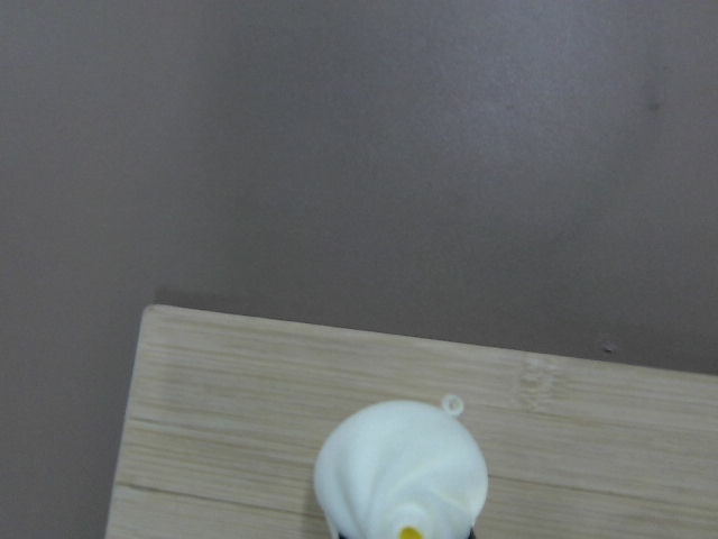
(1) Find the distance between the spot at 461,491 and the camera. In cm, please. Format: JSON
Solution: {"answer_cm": 15}
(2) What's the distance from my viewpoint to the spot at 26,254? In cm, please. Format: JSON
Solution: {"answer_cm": 23}
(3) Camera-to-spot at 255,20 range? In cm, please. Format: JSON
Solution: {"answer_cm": 23}
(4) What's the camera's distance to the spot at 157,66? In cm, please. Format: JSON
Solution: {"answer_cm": 23}
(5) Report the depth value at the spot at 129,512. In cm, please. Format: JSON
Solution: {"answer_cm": 19}
